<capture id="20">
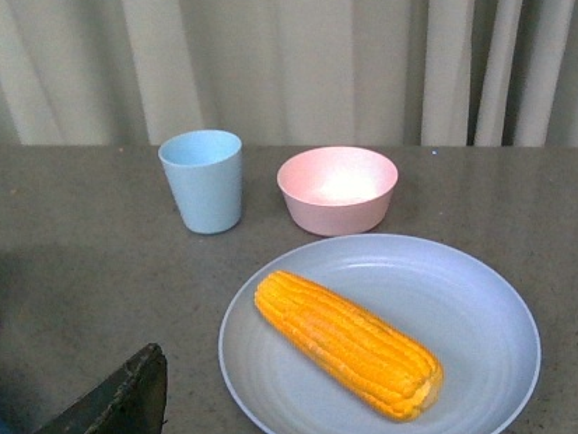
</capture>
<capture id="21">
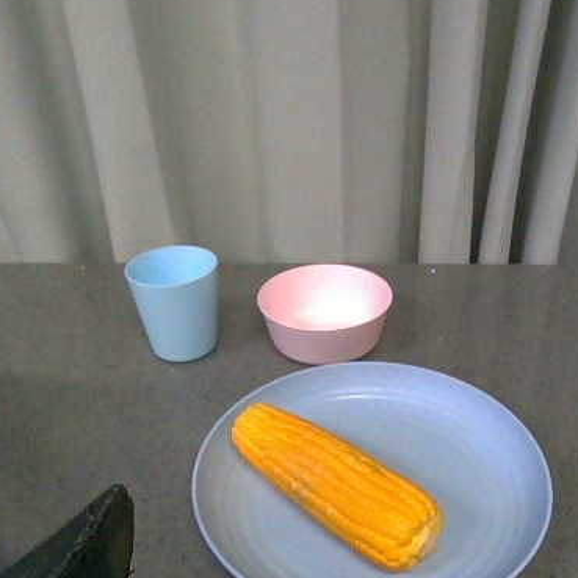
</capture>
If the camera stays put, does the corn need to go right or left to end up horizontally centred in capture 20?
left
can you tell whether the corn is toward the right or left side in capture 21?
right
